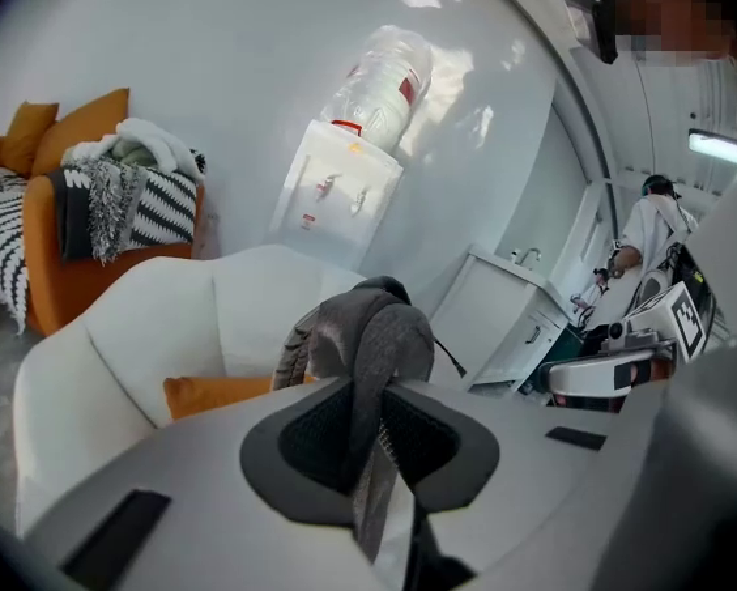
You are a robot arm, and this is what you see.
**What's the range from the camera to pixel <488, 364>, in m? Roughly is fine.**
approximately 0.91m

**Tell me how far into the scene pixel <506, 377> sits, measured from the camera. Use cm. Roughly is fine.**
approximately 113cm

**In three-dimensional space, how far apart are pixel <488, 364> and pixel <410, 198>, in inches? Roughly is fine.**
approximately 36in

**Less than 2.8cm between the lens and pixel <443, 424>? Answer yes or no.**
no

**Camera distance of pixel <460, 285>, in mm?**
approximately 1141mm

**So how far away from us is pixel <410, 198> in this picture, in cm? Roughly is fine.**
approximately 87cm

